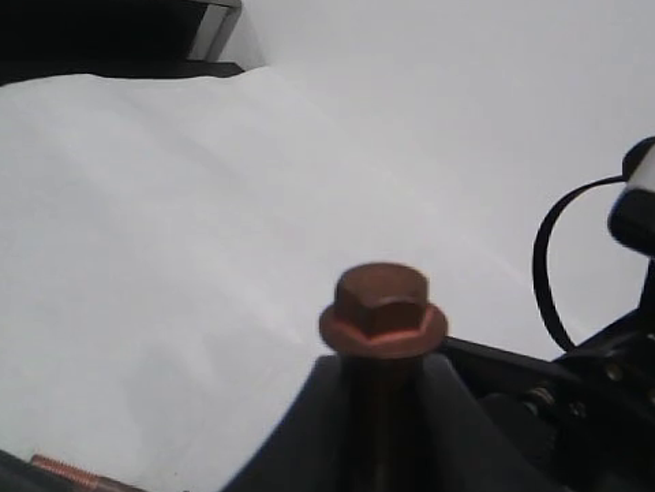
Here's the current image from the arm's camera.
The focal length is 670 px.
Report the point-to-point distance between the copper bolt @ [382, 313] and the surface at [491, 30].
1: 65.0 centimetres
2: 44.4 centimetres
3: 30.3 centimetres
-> 1
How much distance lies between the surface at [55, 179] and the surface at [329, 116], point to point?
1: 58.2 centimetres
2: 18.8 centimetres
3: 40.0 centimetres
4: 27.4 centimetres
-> 3
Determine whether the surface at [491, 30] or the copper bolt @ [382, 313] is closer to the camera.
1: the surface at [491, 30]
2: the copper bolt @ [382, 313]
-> 2
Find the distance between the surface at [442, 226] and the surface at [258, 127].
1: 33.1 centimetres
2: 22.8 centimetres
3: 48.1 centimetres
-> 2
